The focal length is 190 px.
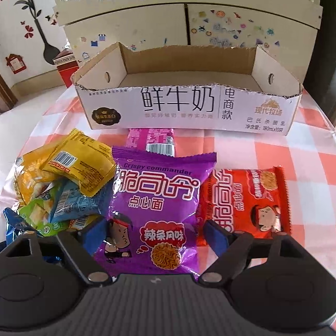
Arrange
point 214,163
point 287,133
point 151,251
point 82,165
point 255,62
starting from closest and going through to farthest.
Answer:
point 151,251, point 214,163, point 82,165, point 287,133, point 255,62

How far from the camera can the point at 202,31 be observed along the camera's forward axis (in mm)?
292

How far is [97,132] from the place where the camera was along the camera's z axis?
275 millimetres

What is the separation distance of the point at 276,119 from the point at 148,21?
0.940ft

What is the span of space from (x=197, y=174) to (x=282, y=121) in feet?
0.50

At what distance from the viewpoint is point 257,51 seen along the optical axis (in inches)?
11.50

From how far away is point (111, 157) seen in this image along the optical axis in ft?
0.65

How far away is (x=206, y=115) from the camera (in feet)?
0.73

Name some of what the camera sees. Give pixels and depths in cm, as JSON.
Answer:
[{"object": "light blue packet", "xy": [75, 204], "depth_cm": 17.1}, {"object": "cardboard milk box", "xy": [187, 108], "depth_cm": 21.9}, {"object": "purple noodle packet", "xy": [158, 207], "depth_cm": 13.5}, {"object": "checked tablecloth", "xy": [321, 165], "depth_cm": 20.8}, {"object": "orange noodle packet", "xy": [246, 204], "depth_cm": 16.4}]

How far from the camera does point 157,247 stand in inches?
5.01

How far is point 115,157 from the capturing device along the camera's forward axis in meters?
0.16

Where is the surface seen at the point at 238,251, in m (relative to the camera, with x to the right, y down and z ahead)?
(0.030, 0.035, 0.072)

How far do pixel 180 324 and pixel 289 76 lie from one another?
0.28 m

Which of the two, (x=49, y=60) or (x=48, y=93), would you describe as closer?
(x=49, y=60)

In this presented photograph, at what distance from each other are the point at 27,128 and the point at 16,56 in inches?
21.06

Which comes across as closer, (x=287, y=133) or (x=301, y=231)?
(x=301, y=231)

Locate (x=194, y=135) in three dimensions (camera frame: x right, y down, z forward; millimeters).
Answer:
(35, -44, 253)

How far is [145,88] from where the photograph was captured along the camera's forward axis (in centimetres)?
20.3
